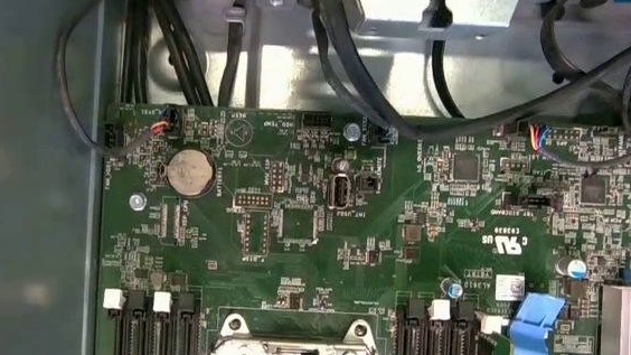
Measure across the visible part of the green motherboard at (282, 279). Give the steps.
Actual size ≈ 22.4 cm
Edge pixels: (100, 276), (600, 285)
Apparent size = √((600 - 100)² + (285 - 276)²) = 500 px
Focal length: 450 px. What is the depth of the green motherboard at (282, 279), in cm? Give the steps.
Depth = focal length × actual size / apparent size = 450 × 22.4 / 500 = 20.2 cm
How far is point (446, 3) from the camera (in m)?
0.117
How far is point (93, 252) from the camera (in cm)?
19.5
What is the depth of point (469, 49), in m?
0.212
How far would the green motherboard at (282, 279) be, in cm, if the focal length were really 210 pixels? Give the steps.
Depth = focal length × actual size / apparent size = 210 × 22.4 / 500 = 9.4 cm
